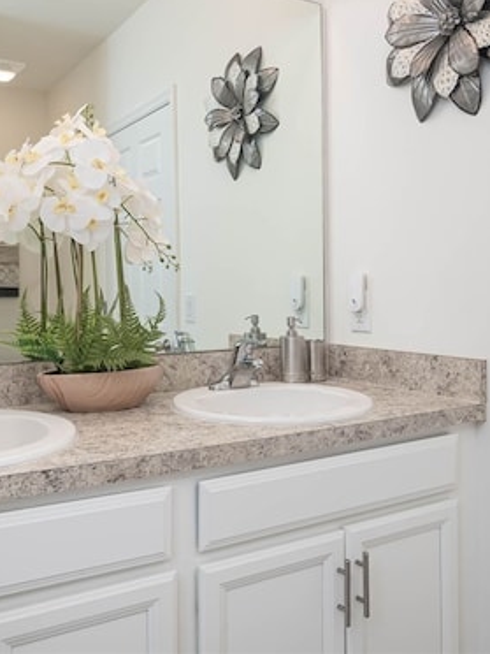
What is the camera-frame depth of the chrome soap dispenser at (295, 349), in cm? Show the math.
Edges: (293, 316), (295, 383)
Actual size parallel to the image plane ≈ 18.3 cm
Size in pixels = √((295 − 293)² + (383 − 316)²) = 67 px
Focal length ≈ 650 px
Distance from the camera = focal length × actual size / size in pixels = 650 × 18.3 / 67 = 177.5 cm
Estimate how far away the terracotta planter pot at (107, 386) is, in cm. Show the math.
Edges: (38, 384), (162, 376)
Actual size parallel to the image plane ≈ 26.0 cm
Size in pixels = √((162 − 38)² + (384 − 376)²) = 124 px
Distance from the camera = focal length × actual size / size in pixels = 650 × 26.0 / 124 = 136.3 cm
